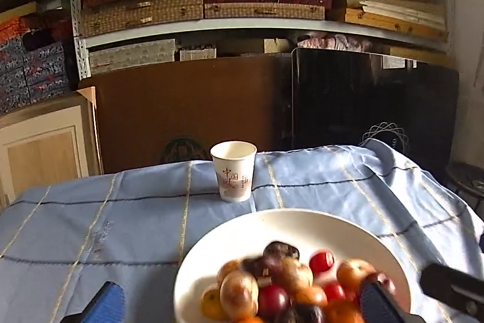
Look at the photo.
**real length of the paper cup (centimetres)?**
Approx. 10.1cm

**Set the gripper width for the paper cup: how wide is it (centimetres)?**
Approx. 6.0cm

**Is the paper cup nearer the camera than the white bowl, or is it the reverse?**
The white bowl

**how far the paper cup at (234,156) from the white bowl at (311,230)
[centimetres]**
Approx. 18.2cm

